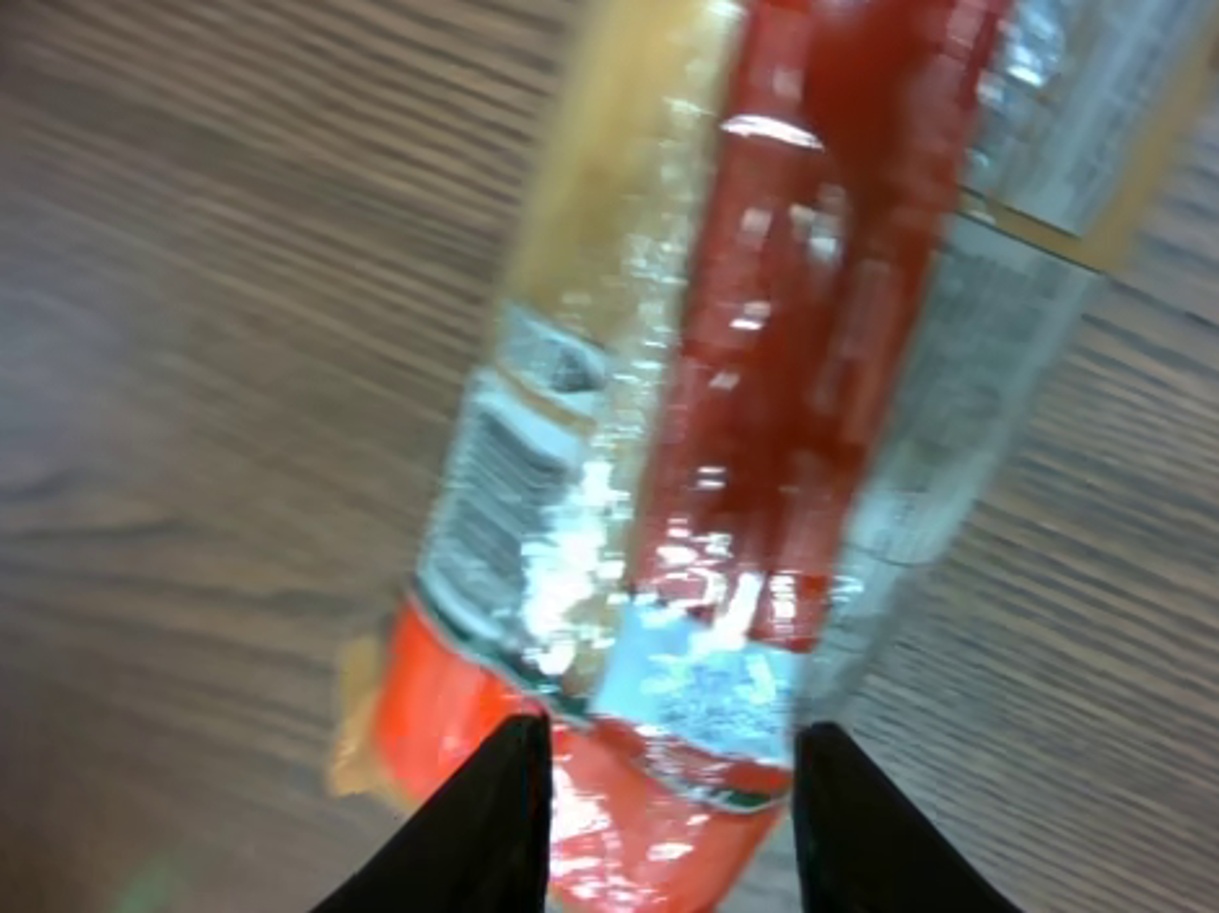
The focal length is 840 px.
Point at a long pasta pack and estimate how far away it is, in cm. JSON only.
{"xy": [730, 442], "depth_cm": 11.3}
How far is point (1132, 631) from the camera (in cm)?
14.6
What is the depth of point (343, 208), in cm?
16.4
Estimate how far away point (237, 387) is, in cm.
18.5
